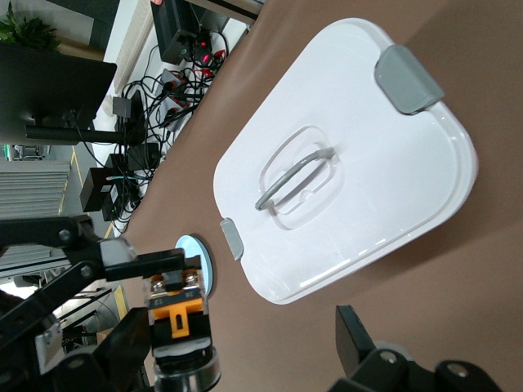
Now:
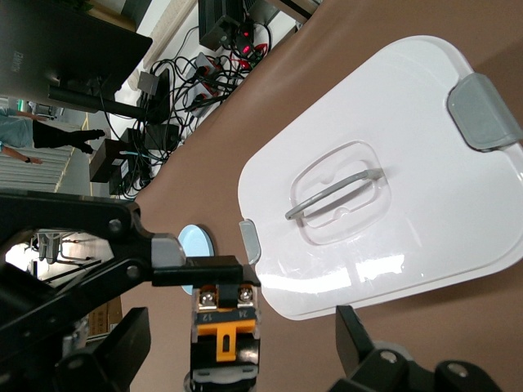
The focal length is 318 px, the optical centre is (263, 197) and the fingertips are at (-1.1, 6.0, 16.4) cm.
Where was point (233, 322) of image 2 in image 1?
[182, 302]
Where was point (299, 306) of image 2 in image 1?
[284, 290]
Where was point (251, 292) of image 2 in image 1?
[196, 275]
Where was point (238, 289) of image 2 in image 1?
[182, 274]
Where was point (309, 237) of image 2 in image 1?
[282, 223]
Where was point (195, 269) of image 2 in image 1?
[142, 262]
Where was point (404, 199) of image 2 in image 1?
[356, 171]
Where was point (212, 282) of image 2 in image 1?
[158, 271]
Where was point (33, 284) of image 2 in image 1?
[7, 298]
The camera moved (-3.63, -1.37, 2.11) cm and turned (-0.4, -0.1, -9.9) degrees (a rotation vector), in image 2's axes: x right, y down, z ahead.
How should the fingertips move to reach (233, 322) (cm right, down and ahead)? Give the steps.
Same point in image 1: (182, 302)
Lens distortion: small
With the camera's turn undone = (182, 302) rotated by (0.4, 0.1, 9.9) degrees = (166, 284)
Disparity in x = 166 - 233 = -67 px
Pixels from centre = 166 - 263 = -97 px
Depth = (focal length * move right - pixels from centre * move ahead) / disparity = (318 * (-3.63) - (-97) * 2.11) / (-67) = (-1154.34 - (-204.67)) / (-67) = -949.67 / (-67) = 14.2 cm
Right of the camera = (x - centre x) * depth / focal length = (233 - 263) * 14.2 / 318 = -1.3 cm
Down from the camera = (y - centre y) * depth / focal length = (322 - 197) * 14.2 / 318 = 5.6 cm
From the fingertips = (right, down, depth) - fingertips = (-1.3, 5.6, 14.2) - (-1.1, 6.0, 16.4) = (-0.2, -0.4, -2.2) cm
Would the fingertips close on that exact spot? yes
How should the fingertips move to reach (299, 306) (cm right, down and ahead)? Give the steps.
Same point in image 1: (284, 290)
Lens distortion: small
With the camera's turn undone = (284, 290) rotated by (0.4, 0.1, 9.9) degrees = (268, 290)
Disparity in x = 268 - 299 = -31 px
Pixels from centre = 268 - 263 = 5 px
Depth = (focal length * move right - pixels from centre * move ahead) / disparity = (318 * (-3.63) - 5 * 2.11) / (-31) = (-1154.34 - 10.55) / (-31) = -1164.89 / (-31) = 37.6 cm
Right of the camera ~ 4.3 cm
Down from the camera ~ 13.1 cm
From the fingertips = (right, down, depth) - fingertips = (4.3, 13.1, 37.6) - (-1.1, 6.0, 16.4) = (5.4, 7.1, 21.2) cm
Would the fingertips close on that exact spot? no
